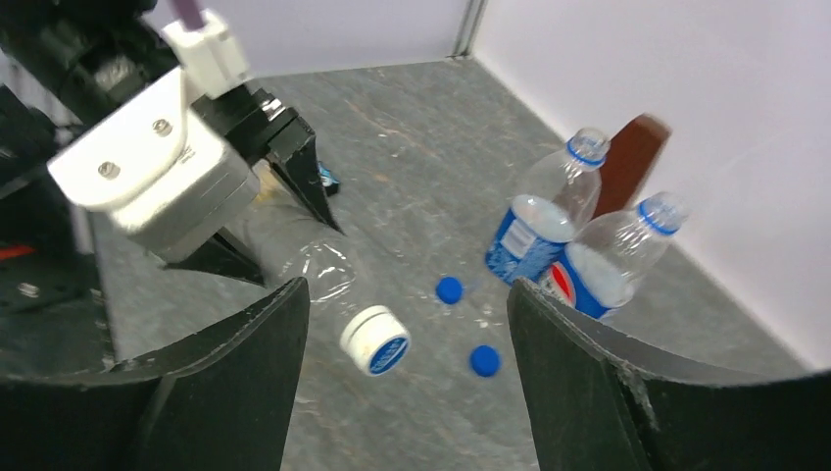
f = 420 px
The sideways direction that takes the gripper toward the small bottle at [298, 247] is left.
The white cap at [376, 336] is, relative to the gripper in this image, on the left.
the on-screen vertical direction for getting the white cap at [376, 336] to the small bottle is up
